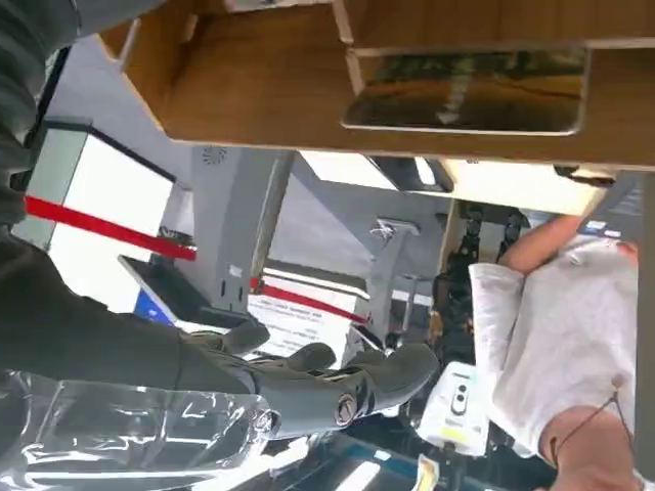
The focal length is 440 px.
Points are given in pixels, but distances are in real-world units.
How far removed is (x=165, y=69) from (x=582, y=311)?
36.29 inches

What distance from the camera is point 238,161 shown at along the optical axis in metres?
1.415

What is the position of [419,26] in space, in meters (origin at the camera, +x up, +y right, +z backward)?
(0.061, 0.026, -0.124)

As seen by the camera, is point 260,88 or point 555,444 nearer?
point 260,88

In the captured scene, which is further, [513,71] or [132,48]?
[132,48]

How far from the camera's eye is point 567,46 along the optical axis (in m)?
0.110

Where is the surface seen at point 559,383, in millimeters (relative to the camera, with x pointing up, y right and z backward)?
(-272, 456, -869)

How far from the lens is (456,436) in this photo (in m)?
1.938

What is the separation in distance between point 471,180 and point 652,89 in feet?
1.413

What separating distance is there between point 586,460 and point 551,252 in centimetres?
39.5

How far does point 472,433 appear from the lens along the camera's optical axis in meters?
1.921

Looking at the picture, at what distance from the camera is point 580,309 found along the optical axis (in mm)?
880

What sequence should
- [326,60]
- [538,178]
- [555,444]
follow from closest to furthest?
[326,60] < [538,178] < [555,444]

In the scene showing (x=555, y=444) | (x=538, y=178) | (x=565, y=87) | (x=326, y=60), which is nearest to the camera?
(x=565, y=87)

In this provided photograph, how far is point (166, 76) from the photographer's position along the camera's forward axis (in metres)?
0.194

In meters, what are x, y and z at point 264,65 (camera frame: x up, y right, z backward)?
(0.073, -0.026, -0.180)

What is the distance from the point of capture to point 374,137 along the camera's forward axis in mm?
153

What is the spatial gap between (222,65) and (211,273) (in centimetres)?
120.2

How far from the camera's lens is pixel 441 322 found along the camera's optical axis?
2090mm

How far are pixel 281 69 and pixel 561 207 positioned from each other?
1.603 feet

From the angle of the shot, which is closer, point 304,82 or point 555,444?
point 304,82

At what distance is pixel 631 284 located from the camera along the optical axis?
85.3cm

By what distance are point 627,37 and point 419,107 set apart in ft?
0.167
